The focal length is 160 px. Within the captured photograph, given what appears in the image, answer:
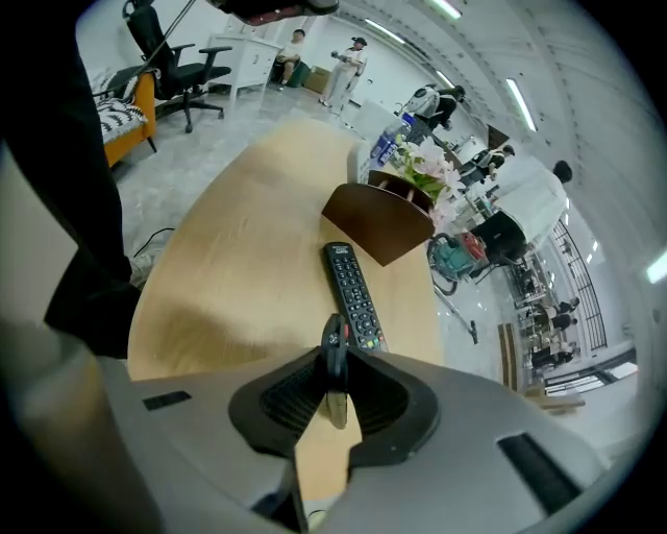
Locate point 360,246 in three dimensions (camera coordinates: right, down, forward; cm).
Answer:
(4.5, -4.0, 28.8)

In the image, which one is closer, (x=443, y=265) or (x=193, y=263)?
(x=193, y=263)

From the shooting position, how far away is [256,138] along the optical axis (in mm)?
982

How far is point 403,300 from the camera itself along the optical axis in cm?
28.5

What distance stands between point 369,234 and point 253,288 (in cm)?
19.5

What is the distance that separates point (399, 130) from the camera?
35.5cm

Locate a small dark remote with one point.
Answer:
(334, 342)

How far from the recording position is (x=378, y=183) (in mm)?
274

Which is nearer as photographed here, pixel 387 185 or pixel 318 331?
pixel 318 331

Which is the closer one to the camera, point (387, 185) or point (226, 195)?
point (226, 195)

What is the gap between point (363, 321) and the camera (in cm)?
19.9

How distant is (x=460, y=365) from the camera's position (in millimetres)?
1023

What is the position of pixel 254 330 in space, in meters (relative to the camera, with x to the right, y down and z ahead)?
(-0.090, 0.069, 0.157)

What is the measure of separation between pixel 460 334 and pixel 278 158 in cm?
178.2

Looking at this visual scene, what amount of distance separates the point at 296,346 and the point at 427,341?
0.257m

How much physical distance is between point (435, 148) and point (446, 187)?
0.085 metres

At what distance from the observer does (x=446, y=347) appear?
1018 mm

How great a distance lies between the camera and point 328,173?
1.130ft
